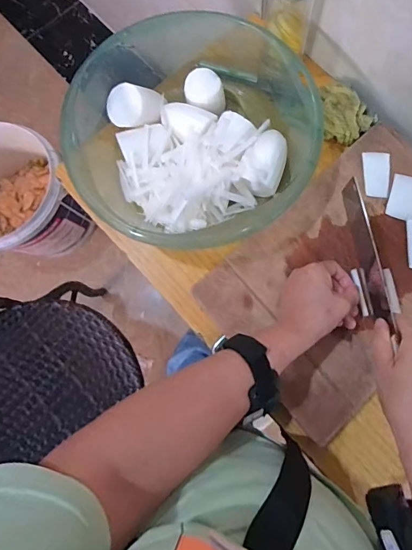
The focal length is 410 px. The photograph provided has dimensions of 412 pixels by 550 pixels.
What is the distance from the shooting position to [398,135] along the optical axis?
0.530 m

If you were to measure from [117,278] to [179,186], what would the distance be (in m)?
0.849

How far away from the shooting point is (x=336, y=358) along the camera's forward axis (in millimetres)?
516

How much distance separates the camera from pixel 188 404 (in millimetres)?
369

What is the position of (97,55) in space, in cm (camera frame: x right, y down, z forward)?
(-13.3, -27.1, 48.8)

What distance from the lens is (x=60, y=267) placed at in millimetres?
1342

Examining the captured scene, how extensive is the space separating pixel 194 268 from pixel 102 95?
0.255m

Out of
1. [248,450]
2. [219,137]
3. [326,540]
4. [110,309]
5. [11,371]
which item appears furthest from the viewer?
[110,309]

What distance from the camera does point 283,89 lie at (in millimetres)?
506

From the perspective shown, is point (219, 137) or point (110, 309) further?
point (110, 309)

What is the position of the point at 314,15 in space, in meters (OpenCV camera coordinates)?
(0.144, -0.347, 0.487)

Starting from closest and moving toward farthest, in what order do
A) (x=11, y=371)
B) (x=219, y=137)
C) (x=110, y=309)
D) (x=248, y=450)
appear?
(x=248, y=450)
(x=219, y=137)
(x=11, y=371)
(x=110, y=309)

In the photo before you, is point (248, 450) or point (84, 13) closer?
point (248, 450)

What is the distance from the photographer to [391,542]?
38.8 centimetres

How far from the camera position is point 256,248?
0.530m

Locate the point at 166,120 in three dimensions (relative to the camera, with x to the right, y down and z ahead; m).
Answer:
(-0.052, -0.207, 0.533)

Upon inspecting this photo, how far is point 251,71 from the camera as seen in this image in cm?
57.6

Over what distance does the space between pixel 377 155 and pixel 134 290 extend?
36.17 inches

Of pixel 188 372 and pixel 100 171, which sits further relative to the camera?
pixel 100 171

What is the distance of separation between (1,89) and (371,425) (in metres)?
1.486

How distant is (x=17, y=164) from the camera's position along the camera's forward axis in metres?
1.205

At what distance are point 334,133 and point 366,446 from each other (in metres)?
0.394

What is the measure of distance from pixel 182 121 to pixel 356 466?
47.3cm
